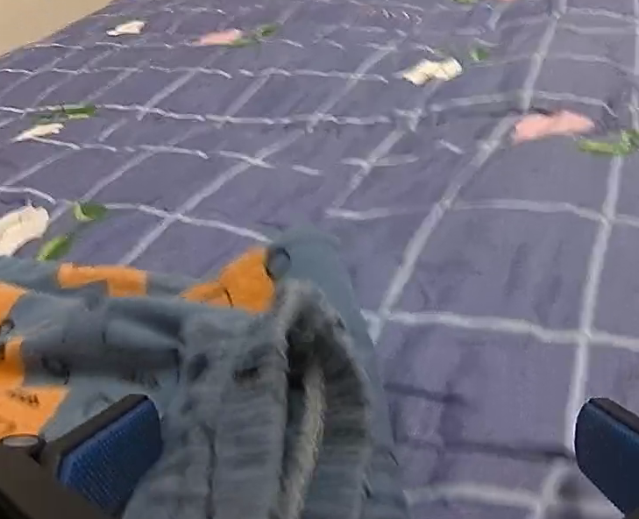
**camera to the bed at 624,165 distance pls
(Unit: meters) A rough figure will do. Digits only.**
0.27

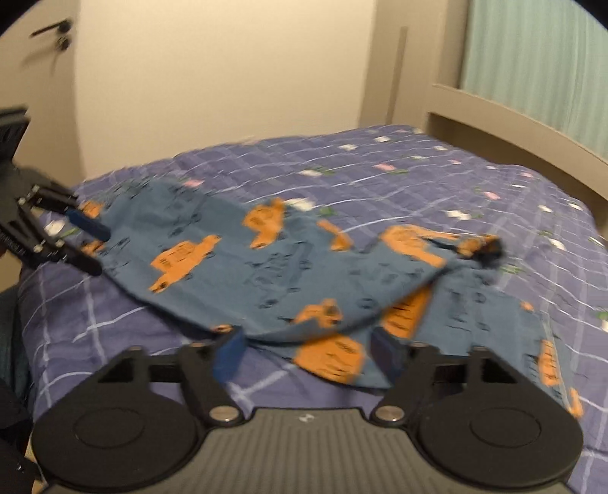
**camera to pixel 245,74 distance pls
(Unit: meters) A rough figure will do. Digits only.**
1.21

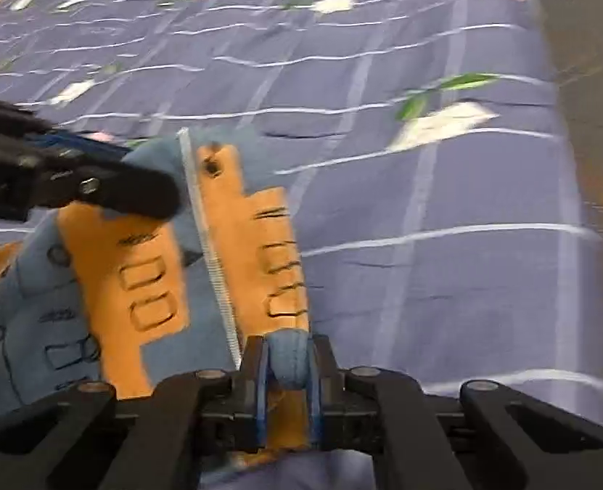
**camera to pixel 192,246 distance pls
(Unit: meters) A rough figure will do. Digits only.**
0.19

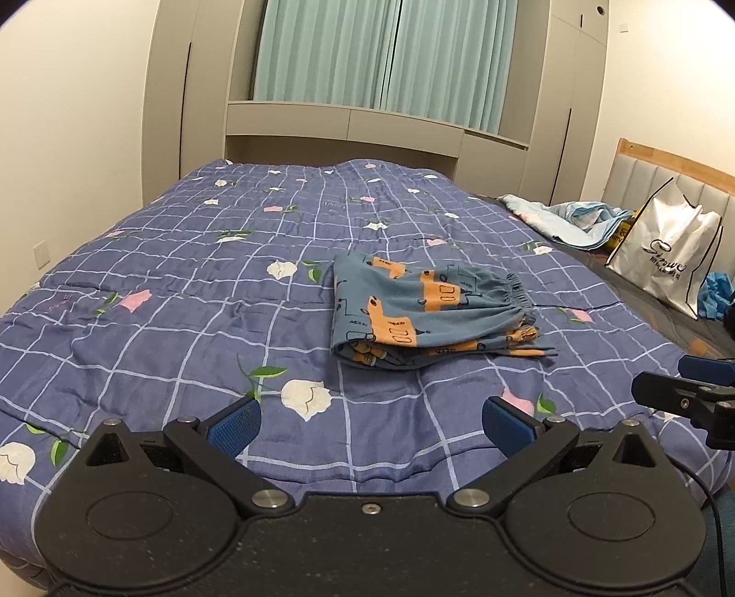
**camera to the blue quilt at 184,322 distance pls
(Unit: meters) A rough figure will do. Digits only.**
0.31

